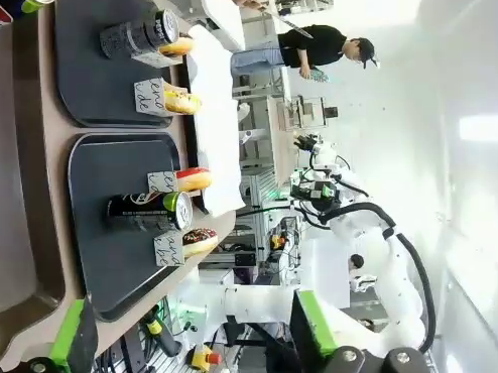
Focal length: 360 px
1. The dark can seen at (149, 212) length? Answer in centimeters.
Judging from the image, the dark can seen at (149, 212) is about 12.0 centimetres long.
2. depth of the dark can seen at (149, 212)
Answer in centimeters.
The dark can seen at (149, 212) is at a depth of 47.0 centimetres.
3. To pick up the dark can seen at (149, 212), how wide is it across? Answer in centimeters.
The width of the dark can seen at (149, 212) is 5.3 centimetres.
